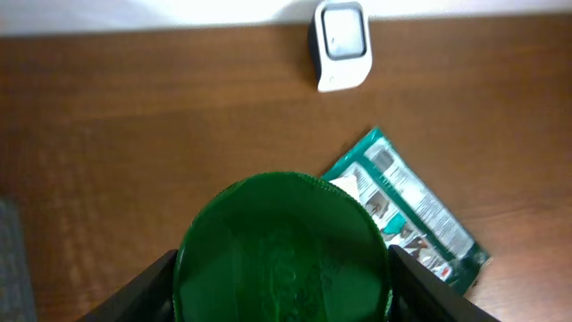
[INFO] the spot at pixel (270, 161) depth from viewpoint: 19.0 inches
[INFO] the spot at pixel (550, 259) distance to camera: 21.0 inches
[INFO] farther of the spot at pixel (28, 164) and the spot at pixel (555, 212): the spot at pixel (555, 212)
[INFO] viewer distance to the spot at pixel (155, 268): 3.1 inches
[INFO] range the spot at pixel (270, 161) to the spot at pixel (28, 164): 14.1 inches
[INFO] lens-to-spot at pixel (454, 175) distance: 21.0 inches
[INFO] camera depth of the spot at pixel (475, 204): 20.8 inches
